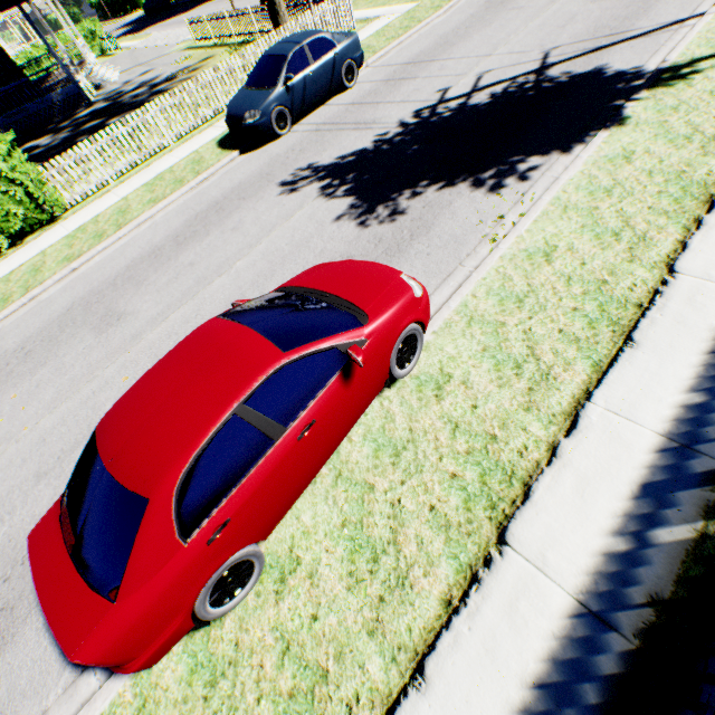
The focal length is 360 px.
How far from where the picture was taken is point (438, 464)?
3.85 meters

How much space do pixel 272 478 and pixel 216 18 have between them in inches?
1133

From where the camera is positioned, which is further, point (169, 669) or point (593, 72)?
point (593, 72)

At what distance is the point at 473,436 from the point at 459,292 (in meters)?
2.23

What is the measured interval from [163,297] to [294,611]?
6.28m

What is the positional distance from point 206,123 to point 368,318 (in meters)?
13.9

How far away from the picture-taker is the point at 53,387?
256 inches

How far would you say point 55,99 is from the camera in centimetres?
2066

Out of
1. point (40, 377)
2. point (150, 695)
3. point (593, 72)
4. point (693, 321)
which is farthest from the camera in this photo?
point (593, 72)

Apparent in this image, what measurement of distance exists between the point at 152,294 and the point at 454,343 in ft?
20.6

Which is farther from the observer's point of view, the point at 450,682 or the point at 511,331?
the point at 511,331

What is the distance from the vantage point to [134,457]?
2979mm

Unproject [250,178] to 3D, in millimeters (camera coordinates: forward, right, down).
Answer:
(9570, -2856, -4800)

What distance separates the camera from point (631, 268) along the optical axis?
4676 millimetres

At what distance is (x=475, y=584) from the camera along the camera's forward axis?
3.17 metres

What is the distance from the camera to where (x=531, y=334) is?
4.49 metres

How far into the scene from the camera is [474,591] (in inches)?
124

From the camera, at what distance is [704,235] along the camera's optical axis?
4699 millimetres

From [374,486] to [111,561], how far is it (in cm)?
239

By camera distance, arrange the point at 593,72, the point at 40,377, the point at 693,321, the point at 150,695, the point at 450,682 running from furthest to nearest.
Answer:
the point at 593,72
the point at 40,377
the point at 693,321
the point at 150,695
the point at 450,682

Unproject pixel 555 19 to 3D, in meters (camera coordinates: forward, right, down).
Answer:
(10.55, 5.85, -9.98)

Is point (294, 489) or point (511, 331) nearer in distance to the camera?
point (294, 489)

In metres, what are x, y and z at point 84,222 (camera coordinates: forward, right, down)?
(10.47, -8.00, -3.94)
